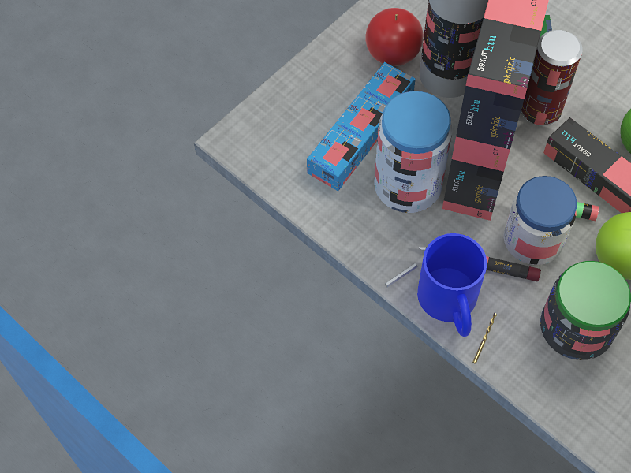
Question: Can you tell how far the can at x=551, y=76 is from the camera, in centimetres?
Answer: 129 cm

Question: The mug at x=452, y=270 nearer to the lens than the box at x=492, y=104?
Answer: no

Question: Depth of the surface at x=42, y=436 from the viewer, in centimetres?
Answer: 212 cm

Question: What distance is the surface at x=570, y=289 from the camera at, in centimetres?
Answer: 117 cm

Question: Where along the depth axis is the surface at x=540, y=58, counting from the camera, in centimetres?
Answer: 128 cm

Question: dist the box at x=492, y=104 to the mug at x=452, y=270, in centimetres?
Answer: 25 cm

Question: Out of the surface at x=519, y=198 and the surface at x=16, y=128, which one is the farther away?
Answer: the surface at x=16, y=128

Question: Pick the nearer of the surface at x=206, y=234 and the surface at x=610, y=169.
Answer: the surface at x=610, y=169

